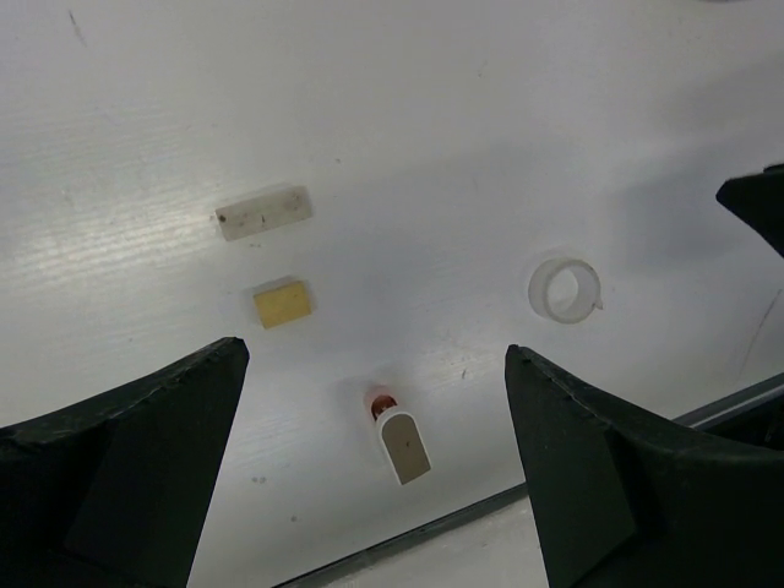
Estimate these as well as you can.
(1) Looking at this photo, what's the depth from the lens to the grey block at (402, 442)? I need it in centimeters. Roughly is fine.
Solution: 32cm
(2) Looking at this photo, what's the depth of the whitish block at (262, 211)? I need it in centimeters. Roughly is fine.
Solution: 30cm
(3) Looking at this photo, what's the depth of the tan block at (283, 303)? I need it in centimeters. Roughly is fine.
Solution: 31cm
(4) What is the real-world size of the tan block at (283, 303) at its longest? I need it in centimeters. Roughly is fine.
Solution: 3cm
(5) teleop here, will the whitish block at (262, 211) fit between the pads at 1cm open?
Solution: No
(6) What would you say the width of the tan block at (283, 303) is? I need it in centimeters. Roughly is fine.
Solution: 2cm
